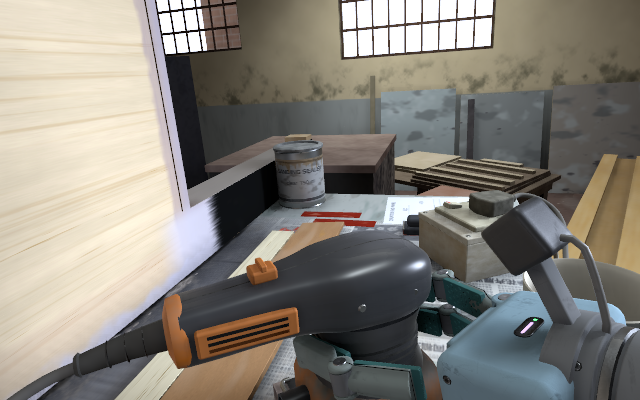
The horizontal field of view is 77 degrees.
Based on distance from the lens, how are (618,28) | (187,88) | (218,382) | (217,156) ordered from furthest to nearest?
(217,156) > (618,28) > (187,88) > (218,382)

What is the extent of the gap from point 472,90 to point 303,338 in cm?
345.6

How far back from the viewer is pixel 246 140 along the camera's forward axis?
4.035m

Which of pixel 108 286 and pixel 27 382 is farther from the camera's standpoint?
pixel 108 286

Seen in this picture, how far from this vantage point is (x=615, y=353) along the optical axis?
0.150m

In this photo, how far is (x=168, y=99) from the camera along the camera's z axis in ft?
1.642

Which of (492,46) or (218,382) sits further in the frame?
(492,46)

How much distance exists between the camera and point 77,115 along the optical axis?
376 mm

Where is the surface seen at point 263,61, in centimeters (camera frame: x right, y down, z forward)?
(-52.4, -128.5, 373.7)

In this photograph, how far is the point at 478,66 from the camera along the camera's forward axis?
3.253 metres

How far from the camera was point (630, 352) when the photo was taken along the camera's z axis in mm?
147

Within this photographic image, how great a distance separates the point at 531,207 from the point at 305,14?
3711 mm

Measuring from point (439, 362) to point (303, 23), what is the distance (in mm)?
3727

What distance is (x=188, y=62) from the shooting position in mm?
1660

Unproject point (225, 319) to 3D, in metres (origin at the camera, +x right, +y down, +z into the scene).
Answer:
(-0.051, 0.064, 0.216)

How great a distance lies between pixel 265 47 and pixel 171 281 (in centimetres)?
352.7

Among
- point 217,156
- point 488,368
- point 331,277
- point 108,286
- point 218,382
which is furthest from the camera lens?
point 217,156

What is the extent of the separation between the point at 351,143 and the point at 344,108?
72.69 inches

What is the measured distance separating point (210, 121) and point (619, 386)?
4.213 metres

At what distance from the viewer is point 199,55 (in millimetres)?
3896

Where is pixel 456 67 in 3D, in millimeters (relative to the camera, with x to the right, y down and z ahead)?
(1118, -1086, 3300)

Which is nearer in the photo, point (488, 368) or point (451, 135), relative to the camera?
point (488, 368)

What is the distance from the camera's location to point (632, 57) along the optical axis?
2954mm
